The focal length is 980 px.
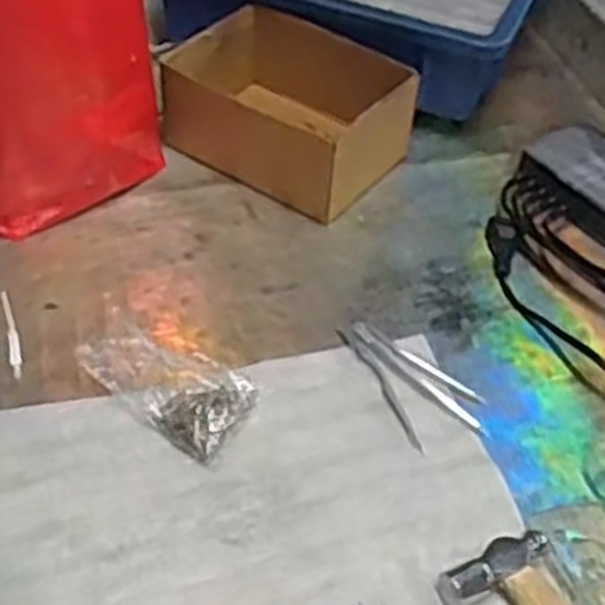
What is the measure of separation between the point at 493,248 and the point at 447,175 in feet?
0.284

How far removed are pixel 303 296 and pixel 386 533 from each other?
17.8 cm

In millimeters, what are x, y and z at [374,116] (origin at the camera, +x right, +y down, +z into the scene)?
(49, -124, 660)

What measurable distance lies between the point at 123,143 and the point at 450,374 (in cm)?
26.3

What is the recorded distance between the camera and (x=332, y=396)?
0.560m

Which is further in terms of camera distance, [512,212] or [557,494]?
[512,212]

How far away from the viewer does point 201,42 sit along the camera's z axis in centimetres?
68.6

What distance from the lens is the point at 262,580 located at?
1.549 feet

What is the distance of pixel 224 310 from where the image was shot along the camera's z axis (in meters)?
0.602

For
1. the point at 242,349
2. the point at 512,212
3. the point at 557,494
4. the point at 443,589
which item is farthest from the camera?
the point at 512,212

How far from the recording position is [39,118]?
60.1 centimetres

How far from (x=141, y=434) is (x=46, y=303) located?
0.118 meters

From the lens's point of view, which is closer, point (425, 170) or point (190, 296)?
point (190, 296)

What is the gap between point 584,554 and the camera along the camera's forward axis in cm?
49.7

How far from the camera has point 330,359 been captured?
581mm

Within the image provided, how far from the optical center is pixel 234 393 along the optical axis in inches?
21.50

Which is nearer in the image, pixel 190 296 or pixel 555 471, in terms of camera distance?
pixel 555 471

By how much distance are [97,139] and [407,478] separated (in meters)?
0.292

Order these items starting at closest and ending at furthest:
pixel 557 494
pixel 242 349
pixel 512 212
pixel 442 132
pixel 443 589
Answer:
pixel 443 589 < pixel 557 494 < pixel 242 349 < pixel 512 212 < pixel 442 132

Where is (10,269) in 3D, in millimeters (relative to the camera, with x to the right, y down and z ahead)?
(-182, -20, 621)

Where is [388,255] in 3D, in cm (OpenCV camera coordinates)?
(5.8, -3.1, 65.4)

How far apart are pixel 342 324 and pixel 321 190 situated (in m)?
0.103

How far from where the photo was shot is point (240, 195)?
0.682 meters
